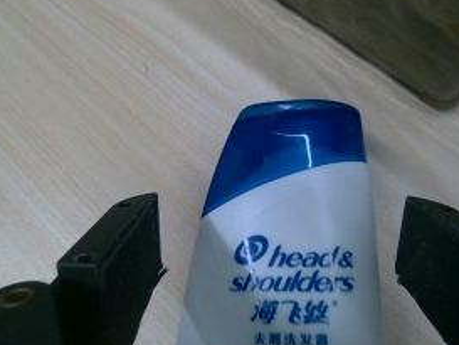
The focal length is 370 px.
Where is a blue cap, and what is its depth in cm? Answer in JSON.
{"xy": [291, 135], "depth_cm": 10.9}
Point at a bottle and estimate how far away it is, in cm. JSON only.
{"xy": [281, 330], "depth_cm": 9.3}
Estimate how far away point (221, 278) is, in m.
0.102
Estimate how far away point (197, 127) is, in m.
0.149
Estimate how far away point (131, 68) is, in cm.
15.9
